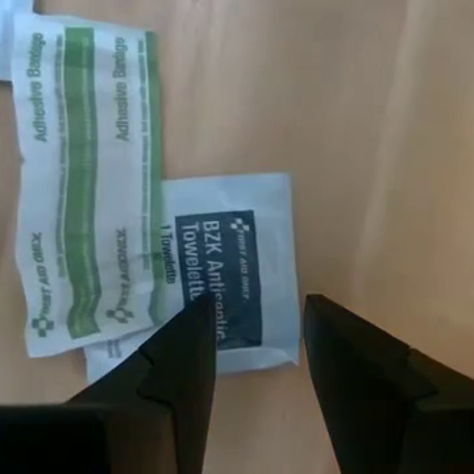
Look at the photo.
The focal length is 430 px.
If I wanted my jaws lined up with the blue-centred towelette packet at pixel (238, 269), how far would I slide sideways? -> 0.3 inches left
Should you shift left or right to be lined up with the green bandage strip at pixel (88, 184)? -> left
From the fingertips, how far forward (along the gripper axis) is the green bandage strip at pixel (88, 184)? -> about 0.3 inches
How far above or below the gripper's pointing line is the green bandage strip at pixel (88, 184) in the wrist camera image? -> 1.2 inches up
From the wrist camera's point of view, how high or low is the blue-centred towelette packet at pixel (238, 269) relative to the gripper's aim? -> 0.4 inches up
